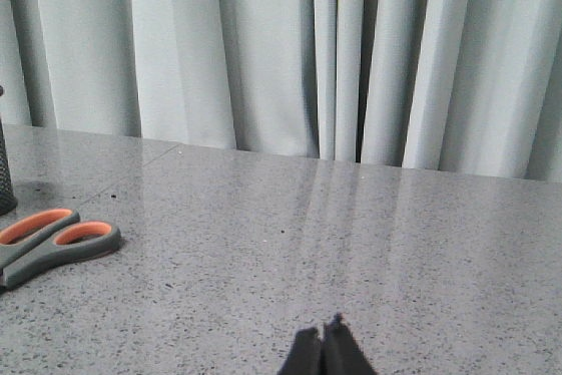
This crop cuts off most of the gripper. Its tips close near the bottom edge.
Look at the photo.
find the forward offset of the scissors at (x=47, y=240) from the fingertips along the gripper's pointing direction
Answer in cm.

Looks like 22.4 centimetres.

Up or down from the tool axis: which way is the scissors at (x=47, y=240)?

It's down.

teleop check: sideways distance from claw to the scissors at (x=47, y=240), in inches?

Should be 7.5 inches to the left.

